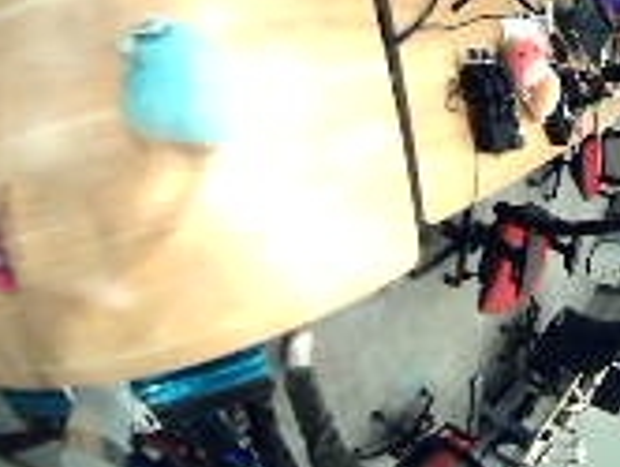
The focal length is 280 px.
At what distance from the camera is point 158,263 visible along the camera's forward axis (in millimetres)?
323

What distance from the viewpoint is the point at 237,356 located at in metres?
0.462

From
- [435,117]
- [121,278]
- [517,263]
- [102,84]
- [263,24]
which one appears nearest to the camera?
[102,84]

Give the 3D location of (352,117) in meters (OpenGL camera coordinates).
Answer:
(0.056, 0.153, -0.351)

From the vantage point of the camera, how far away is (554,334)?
6.133ft

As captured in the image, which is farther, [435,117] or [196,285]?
[435,117]

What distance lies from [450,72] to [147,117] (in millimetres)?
523

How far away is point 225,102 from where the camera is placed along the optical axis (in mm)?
233

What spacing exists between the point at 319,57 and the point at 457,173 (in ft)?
1.207

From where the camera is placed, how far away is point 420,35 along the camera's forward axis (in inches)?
15.50

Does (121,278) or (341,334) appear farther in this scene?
(341,334)

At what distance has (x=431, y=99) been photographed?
43.9 centimetres

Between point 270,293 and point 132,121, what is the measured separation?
259 millimetres

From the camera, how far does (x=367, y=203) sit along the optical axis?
396mm

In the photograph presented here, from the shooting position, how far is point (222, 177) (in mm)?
319

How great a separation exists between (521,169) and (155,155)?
791mm

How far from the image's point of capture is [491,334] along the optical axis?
1.974 metres

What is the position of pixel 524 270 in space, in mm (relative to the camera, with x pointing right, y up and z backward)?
(708, -181, -815)

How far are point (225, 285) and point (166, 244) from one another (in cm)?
8.7

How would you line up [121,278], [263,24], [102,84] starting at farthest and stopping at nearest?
[121,278]
[263,24]
[102,84]

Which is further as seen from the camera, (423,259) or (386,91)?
(423,259)

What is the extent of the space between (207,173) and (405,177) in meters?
0.280

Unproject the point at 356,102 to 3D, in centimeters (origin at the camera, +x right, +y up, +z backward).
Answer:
(6.2, 17.4, -34.7)
